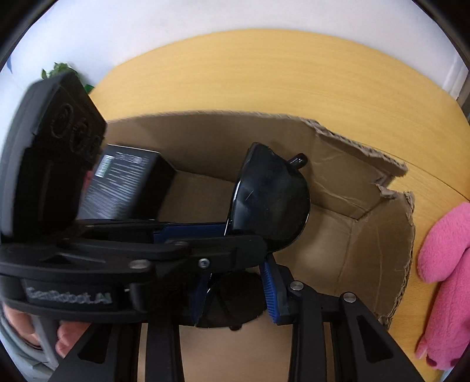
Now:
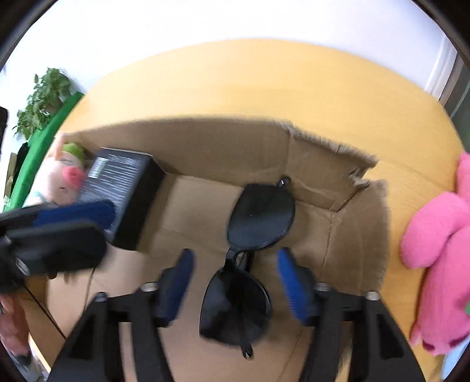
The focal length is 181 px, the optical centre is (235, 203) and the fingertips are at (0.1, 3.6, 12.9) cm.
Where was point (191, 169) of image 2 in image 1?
[203, 169]
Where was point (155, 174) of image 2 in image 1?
[165, 173]
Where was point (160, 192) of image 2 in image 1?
[172, 191]
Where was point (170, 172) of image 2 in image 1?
[181, 170]
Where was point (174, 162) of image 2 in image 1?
[185, 160]
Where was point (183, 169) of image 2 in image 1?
[195, 168]
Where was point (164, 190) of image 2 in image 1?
[175, 189]
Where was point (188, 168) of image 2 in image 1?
[199, 168]
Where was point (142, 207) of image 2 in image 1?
[154, 206]
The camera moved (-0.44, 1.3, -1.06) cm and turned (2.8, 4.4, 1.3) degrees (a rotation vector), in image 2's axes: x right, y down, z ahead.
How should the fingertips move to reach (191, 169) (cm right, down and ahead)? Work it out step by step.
Same point in image 1: (203, 169)
Lens distortion: small
Without the rotation = (203, 169) rotated by (-2.8, -4.4, -1.3) degrees = (188, 178)
Shift in y = 178 - 169 = 9 px, too small to triangulate
Depth ~ 14.0 cm
Right of the camera = (x - centre x) * depth / focal length = (191 - 235) * 14.0 / 181 = -3.4 cm
Down from the camera = (y - centre y) * depth / focal length = (169 - 203) * 14.0 / 181 = -2.6 cm
Offset = (right, down, depth) - fingertips = (-3.4, -2.6, 14.0) - (0.1, 3.6, 12.9) = (-3.5, -6.2, 1.1) cm
Between the fingers? no
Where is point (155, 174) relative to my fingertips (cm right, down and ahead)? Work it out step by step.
Same point in image 1: (165, 173)
Lens distortion: small
Without the rotation = (165, 173) rotated by (-2.8, -4.4, -1.3) degrees = (148, 183)
Shift in y = 183 - 174 = 9 px, too small to triangulate
Depth ~ 14.1 cm
Right of the camera ~ -6.7 cm
Down from the camera ~ -2.4 cm
Offset = (right, down, depth) - fingertips = (-6.7, -2.4, 14.1) - (0.1, 3.6, 12.9) = (-6.8, -6.0, 1.2) cm
Between the fingers? no
